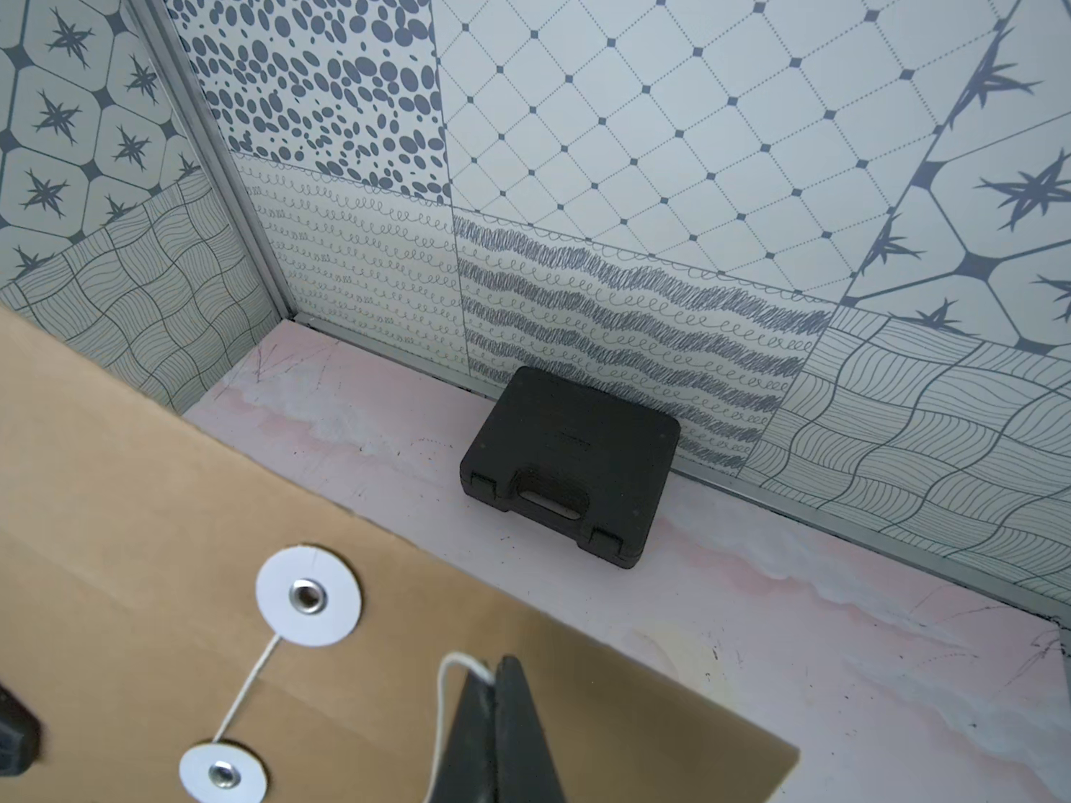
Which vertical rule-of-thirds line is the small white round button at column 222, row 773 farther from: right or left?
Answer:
right
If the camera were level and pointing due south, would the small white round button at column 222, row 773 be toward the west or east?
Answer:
east
